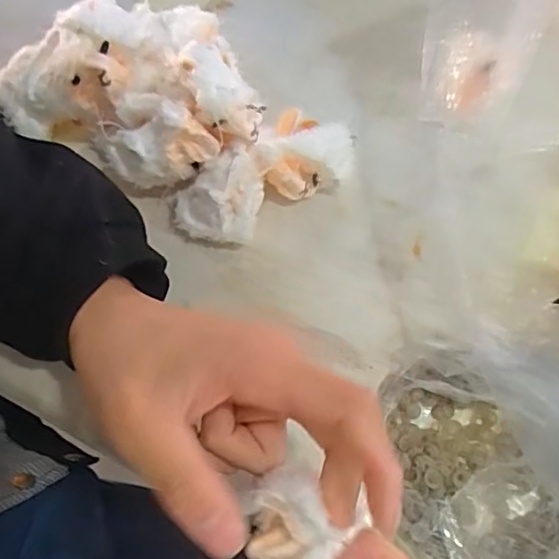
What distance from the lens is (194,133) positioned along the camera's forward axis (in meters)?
0.31

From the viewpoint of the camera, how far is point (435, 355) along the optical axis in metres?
0.30

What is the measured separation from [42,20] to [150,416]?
1.061 feet

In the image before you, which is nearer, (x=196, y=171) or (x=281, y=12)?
(x=196, y=171)

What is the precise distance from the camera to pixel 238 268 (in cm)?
33.5

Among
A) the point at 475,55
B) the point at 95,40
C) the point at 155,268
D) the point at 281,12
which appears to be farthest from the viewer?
the point at 281,12

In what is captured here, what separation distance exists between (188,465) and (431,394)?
145 millimetres

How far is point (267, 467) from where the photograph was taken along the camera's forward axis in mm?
242

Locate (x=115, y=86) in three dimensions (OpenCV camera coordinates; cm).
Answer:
(-8.8, -10.1, 32.7)

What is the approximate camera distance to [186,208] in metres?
0.34

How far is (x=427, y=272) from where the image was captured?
1.115 feet

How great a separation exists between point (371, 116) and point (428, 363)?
179 millimetres

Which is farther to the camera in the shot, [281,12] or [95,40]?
[281,12]

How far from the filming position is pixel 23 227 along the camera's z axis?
262 mm

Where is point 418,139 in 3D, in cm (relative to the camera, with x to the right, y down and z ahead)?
(9.0, -8.7, 38.1)

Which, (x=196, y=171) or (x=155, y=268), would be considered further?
(x=196, y=171)

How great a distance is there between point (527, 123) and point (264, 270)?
19.0 centimetres

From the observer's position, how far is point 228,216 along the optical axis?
321mm

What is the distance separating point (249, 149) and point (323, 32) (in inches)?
5.96

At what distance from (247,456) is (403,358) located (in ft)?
0.36

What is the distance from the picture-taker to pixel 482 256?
340 mm

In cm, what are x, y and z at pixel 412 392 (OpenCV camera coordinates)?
(7.0, 6.0, 29.5)

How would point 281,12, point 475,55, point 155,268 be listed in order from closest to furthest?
point 155,268
point 475,55
point 281,12
